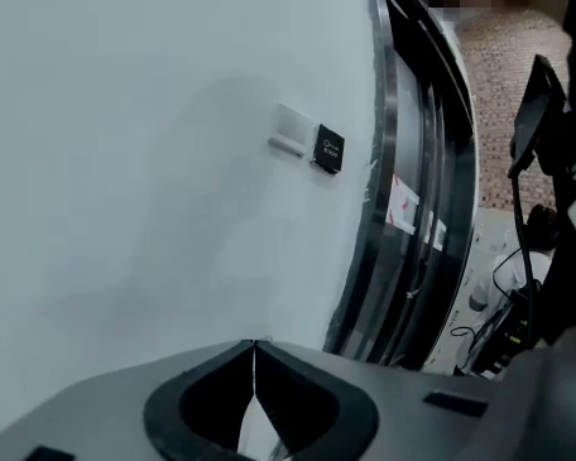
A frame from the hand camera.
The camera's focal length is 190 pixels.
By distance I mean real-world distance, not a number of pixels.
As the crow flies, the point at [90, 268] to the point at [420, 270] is 150.1 cm.
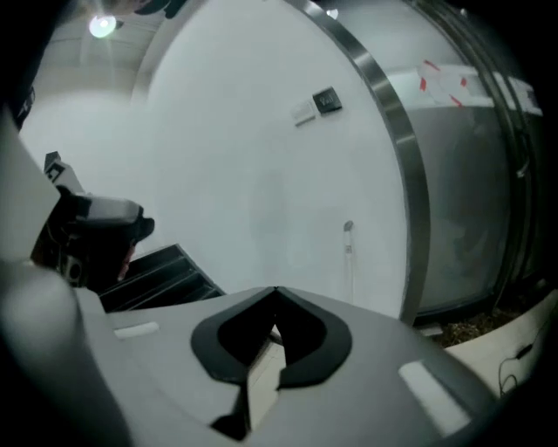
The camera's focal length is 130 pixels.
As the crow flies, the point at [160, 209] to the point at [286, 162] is 174.6 cm.
